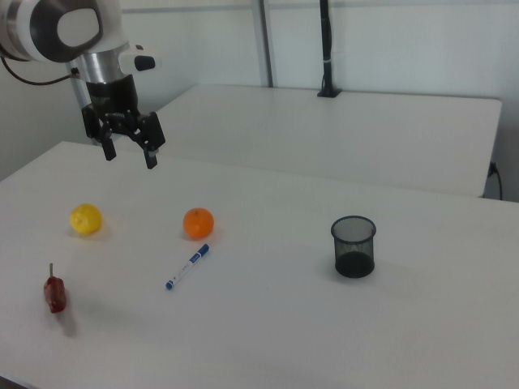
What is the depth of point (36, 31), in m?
0.635
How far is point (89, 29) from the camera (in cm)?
68.3
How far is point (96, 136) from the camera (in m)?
0.892
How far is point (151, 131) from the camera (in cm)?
82.0
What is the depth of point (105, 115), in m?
0.844
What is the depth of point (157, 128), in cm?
83.4
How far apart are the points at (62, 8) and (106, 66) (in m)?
0.122
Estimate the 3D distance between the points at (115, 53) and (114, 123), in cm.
13.4
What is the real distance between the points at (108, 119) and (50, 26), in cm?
22.1
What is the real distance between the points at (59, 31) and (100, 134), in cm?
25.6
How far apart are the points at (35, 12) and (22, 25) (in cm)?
2.5
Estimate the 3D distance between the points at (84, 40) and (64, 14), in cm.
4.4
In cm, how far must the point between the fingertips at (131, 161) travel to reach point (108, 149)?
4.9
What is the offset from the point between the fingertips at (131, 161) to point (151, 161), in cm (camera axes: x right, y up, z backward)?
4.3, -0.2, 3.3
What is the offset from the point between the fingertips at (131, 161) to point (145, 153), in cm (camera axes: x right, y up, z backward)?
3.5, 1.1, 4.4
